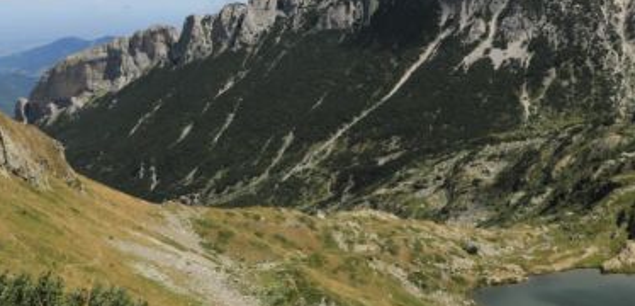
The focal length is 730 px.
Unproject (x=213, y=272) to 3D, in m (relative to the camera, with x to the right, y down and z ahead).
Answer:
(-10.85, 12.45, 76.93)

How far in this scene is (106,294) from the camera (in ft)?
94.5

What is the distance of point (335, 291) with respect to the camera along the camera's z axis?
71948mm

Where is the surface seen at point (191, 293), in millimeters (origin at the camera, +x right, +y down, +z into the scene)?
(-10793, 11958, 63225)

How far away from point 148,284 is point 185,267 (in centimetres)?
1591

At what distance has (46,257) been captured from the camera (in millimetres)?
53115

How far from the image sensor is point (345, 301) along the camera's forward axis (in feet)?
224

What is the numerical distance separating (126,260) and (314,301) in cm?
1755

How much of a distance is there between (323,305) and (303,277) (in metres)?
7.11

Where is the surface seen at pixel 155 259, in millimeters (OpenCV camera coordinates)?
(-16266, 10644, 74312)

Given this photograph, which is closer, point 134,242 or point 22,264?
point 22,264

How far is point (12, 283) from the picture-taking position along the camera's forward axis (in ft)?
86.5

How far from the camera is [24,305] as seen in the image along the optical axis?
23665 millimetres

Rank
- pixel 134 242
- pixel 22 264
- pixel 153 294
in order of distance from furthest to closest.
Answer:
1. pixel 134 242
2. pixel 153 294
3. pixel 22 264

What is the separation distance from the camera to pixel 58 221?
69.6 meters

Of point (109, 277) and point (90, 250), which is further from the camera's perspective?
point (90, 250)

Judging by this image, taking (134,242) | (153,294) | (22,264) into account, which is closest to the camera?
(22,264)

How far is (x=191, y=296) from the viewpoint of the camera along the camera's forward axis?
2425 inches

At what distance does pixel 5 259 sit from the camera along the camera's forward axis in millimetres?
45082

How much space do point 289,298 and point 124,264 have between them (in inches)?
594

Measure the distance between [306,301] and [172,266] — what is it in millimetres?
15248

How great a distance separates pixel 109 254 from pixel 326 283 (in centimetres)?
2307
